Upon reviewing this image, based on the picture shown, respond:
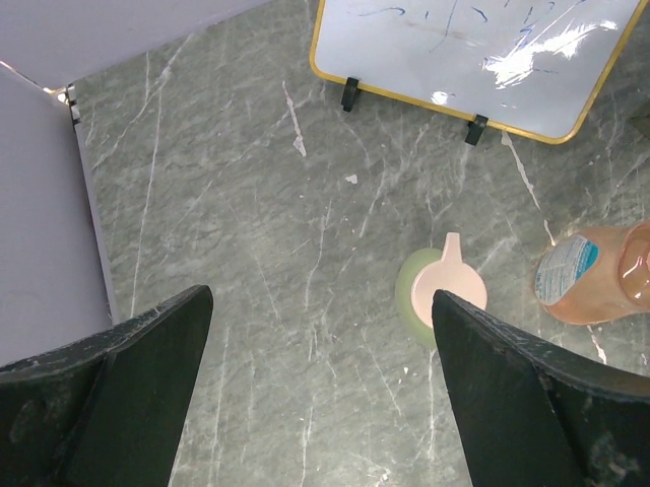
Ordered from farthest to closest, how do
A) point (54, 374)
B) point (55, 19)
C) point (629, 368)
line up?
1. point (55, 19)
2. point (629, 368)
3. point (54, 374)

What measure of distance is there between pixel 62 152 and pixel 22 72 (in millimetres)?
109

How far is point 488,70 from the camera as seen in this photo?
0.406 m

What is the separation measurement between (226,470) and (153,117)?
1.451 ft

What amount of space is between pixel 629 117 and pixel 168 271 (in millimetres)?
552

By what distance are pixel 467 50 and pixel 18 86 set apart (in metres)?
0.547

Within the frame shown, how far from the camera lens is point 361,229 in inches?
17.91

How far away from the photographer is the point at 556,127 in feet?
1.336

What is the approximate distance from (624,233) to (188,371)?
0.297m

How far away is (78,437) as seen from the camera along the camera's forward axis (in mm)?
70

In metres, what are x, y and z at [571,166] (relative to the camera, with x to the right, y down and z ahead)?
(0.270, -0.087, 0.430)

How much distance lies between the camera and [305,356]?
444 millimetres

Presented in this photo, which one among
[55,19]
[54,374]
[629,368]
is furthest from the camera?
[55,19]

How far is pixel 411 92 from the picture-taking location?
438 mm

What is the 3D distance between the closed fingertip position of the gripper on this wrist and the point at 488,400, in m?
0.068

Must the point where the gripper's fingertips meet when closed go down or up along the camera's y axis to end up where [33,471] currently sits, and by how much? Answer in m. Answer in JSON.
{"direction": "down", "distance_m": 0.017}

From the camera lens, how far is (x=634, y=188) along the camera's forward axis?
1.367 ft

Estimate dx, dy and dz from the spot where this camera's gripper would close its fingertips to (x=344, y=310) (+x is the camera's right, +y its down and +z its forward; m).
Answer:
(0.022, 0.054, 0.295)

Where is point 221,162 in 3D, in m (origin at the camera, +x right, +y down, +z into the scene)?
(-0.127, -0.104, 0.494)

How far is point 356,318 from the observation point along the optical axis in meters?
0.441

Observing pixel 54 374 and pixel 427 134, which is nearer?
pixel 54 374

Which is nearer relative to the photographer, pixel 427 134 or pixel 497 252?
pixel 497 252

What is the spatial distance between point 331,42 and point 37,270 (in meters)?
0.414

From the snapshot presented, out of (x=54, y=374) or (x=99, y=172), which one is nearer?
(x=54, y=374)

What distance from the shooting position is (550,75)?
391 millimetres

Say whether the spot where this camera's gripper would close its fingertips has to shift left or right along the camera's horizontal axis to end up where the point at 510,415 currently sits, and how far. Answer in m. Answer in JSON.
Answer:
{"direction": "right", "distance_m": 0.040}

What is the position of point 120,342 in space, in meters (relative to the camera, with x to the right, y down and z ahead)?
(-0.046, 0.022, 0.090)
